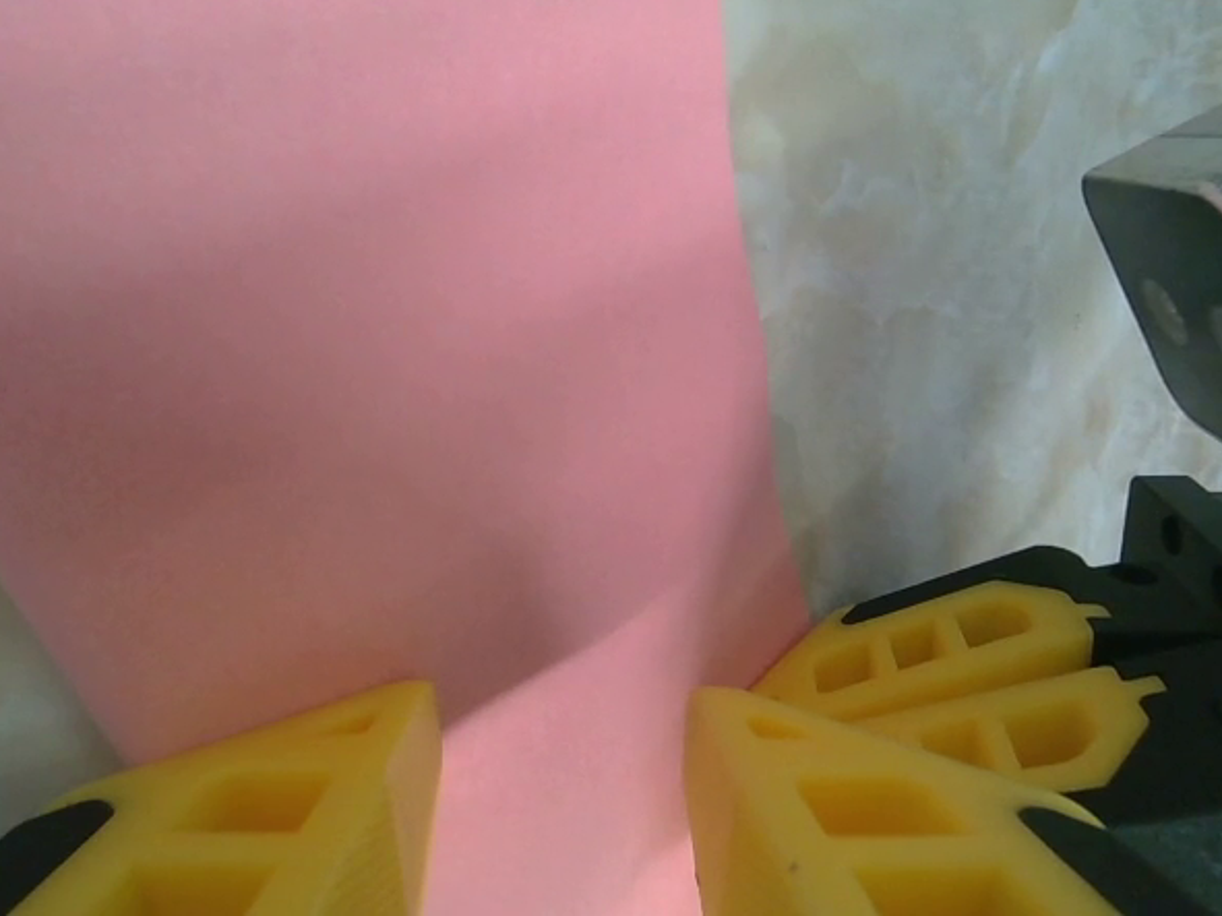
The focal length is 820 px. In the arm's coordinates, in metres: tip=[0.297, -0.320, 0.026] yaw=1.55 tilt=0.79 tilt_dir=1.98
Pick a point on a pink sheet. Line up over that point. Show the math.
Pink sheet: at (335, 369)
Going straight down, the gripper lands at: (498, 687)
Offset right in the picture ≈ -0.020 m
Offset up in the picture ≈ 0.042 m
Picture right, in the arm's axes = (cos(yaw), sin(yaw)) = (cos(1.55), sin(1.55)) = (0.021, 1.000)
Picture up, in the arm's axes = (-sin(yaw), cos(yaw)) = (-1.000, 0.021)
Move = offset right × picture right + offset up × picture up = -0.020 × (0.021, 1.000) + 0.042 × (-1.000, 0.021) = (-0.042, -0.019) m
Goal = tip + move = (0.297, -0.320) + (-0.042, -0.019) = (0.255, -0.339) m
Length of the move = √((-0.042)² + (-0.019)²) = 0.046 m
Lined up before the move (within 0.02 m)? 0.046 ≥ 0.02, so no
